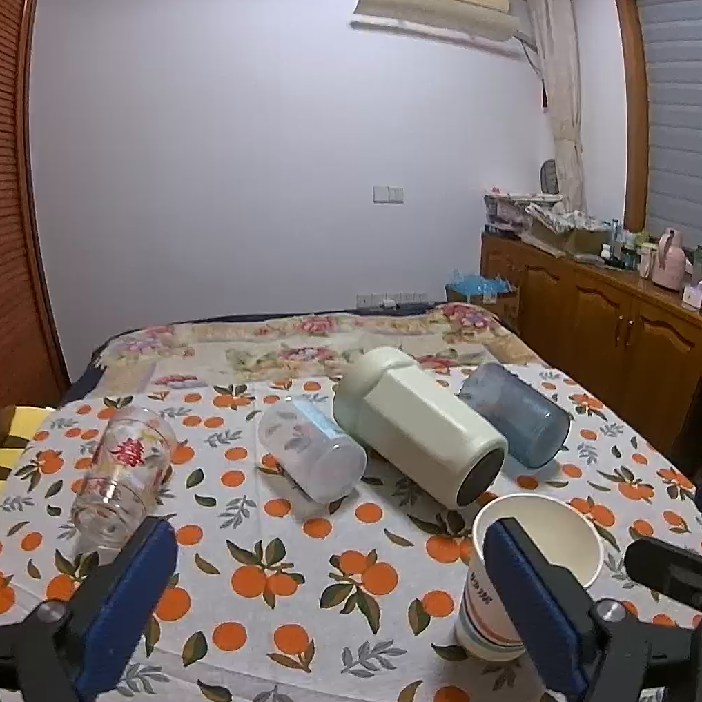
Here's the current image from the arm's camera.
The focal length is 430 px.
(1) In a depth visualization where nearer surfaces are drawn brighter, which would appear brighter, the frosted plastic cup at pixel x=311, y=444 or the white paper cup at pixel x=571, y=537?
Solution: The white paper cup.
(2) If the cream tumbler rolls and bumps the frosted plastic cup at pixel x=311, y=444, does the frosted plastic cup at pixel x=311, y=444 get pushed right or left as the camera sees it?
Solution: Left.
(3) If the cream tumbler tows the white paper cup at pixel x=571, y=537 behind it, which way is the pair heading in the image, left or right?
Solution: Left.
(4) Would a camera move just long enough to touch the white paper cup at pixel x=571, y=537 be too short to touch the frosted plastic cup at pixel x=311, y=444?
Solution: Yes.
